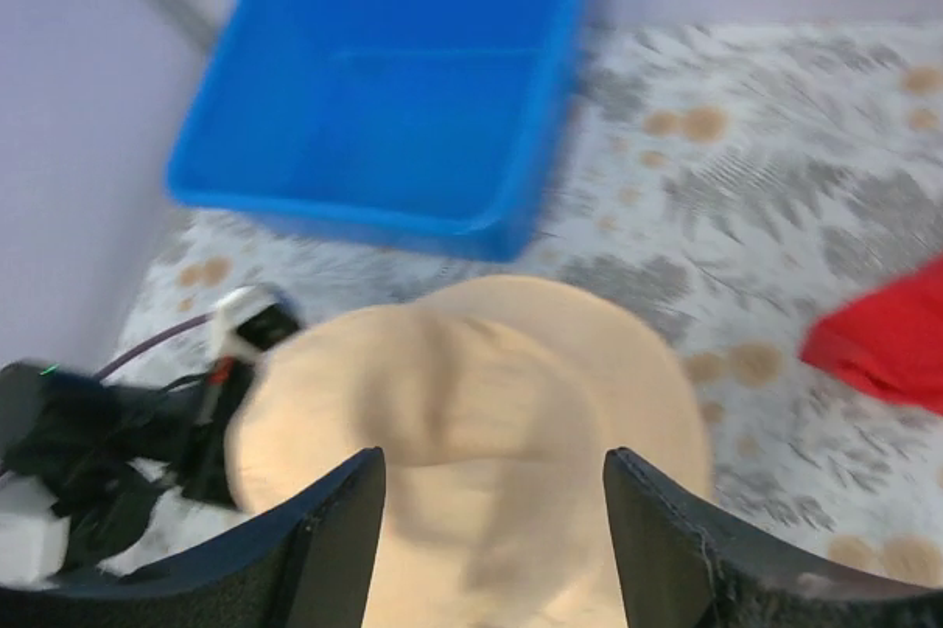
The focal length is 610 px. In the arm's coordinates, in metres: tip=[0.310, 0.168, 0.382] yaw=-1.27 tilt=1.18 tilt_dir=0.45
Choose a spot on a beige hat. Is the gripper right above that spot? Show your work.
Beige hat: at (497, 387)
Going straight down, the gripper lands at: (656, 525)
Gap right in the picture ≈ -0.043 m
Gap up in the picture ≈ 0.052 m
Picture right, in the arm's axes = (cos(yaw), sin(yaw)) = (cos(-1.27), sin(-1.27)) = (0.296, -0.955)
Picture up, in the arm's axes = (-sin(yaw), cos(yaw)) = (0.955, 0.296)
Move = gap right * picture right + gap up * picture up = -0.043 * (0.296, -0.955) + 0.052 * (0.955, 0.296) = (0.037, 0.056) m
Target = tip + move = (0.310, 0.168) + (0.037, 0.056) = (0.347, 0.224) m
Length of the move = sqrt(0.037^2 + 0.056^2) = 0.067 m
Lined up (within 0.02 m)? 0.067 >= 0.02, so no
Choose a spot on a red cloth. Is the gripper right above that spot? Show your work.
Red cloth: at (907, 342)
Going straight down, the gripper lands at: (656, 525)
Gap right in the picture ≈ 0.192 m
Gap up in the picture ≈ 0.125 m
Picture right, in the arm's axes = (cos(yaw), sin(yaw)) = (cos(-1.27), sin(-1.27)) = (0.296, -0.955)
Picture up, in the arm's axes = (-sin(yaw), cos(yaw)) = (0.955, 0.296)
Move = gap right * picture right + gap up * picture up = 0.192 * (0.296, -0.955) + 0.125 * (0.955, 0.296) = (0.176, -0.146) m
Target = tip + move = (0.310, 0.168) + (0.176, -0.146) = (0.486, 0.022) m
Length of the move = sqrt(0.176^2 + (-0.146)^2) = 0.229 m
Lined up (within 0.02 m)? 0.229 >= 0.02, so no
